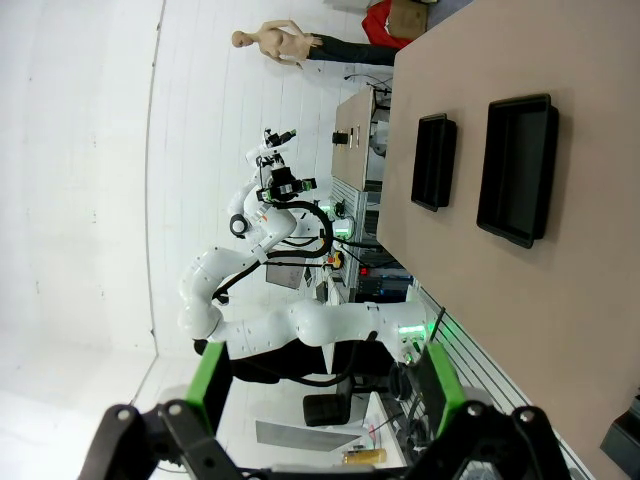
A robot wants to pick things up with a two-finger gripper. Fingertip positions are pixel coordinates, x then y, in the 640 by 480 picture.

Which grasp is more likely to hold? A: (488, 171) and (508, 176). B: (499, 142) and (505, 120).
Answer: A

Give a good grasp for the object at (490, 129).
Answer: [[510, 90], [520, 128]]

